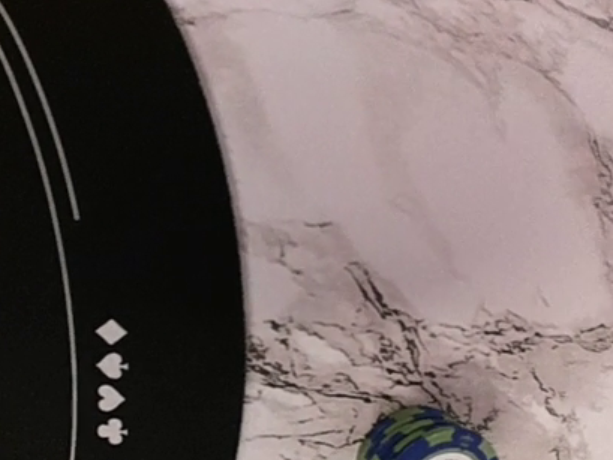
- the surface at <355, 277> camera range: 15.9 centimetres
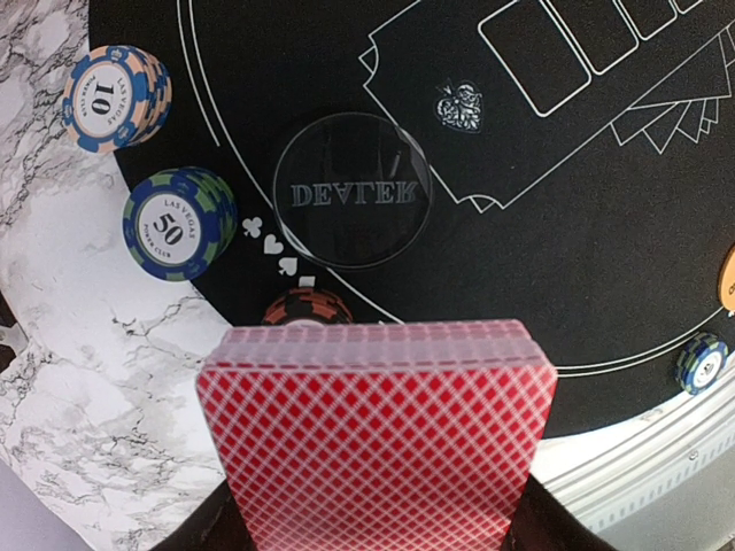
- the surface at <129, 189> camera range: 14.2 centimetres
